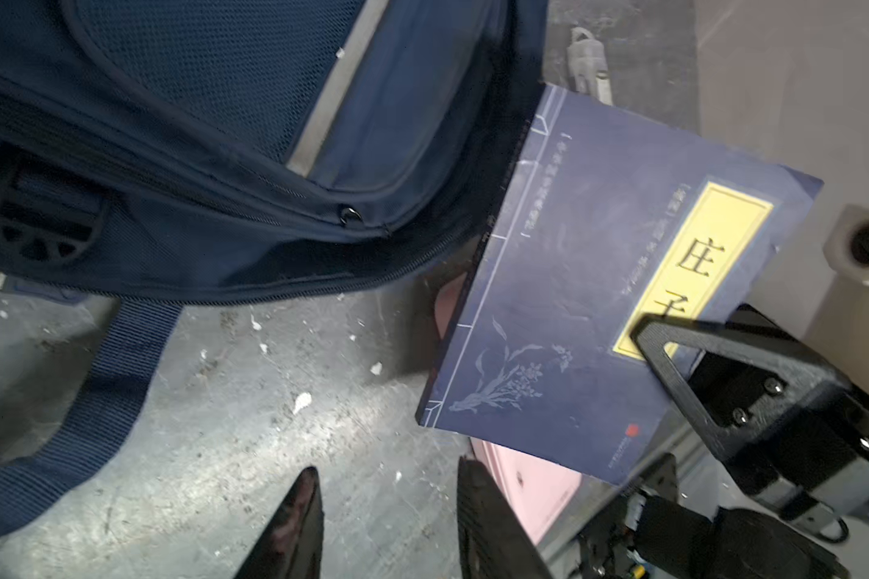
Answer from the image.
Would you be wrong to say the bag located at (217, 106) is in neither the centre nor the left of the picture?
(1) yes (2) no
(1) yes
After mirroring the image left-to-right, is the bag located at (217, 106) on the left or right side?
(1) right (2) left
(1) right
